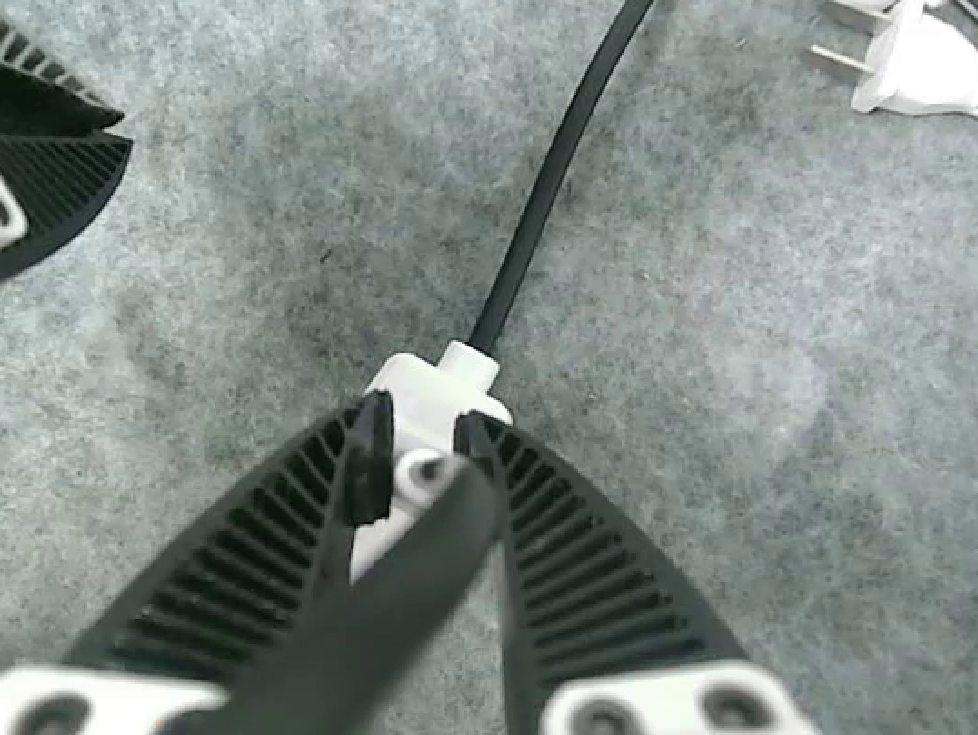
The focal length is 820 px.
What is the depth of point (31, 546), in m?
0.18
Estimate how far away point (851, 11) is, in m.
0.19
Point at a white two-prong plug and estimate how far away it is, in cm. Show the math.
Position in the image: (920, 70)
Edges: (923, 114), (935, 16)
Size in pixels = √((935 - 923)² + (114 - 16)²) = 99 px
True size ≈ 2.0 cm
Distance = focal length × true size / size in pixels = 820 × 2.0 / 99 = 16.6 cm
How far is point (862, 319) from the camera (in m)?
0.17
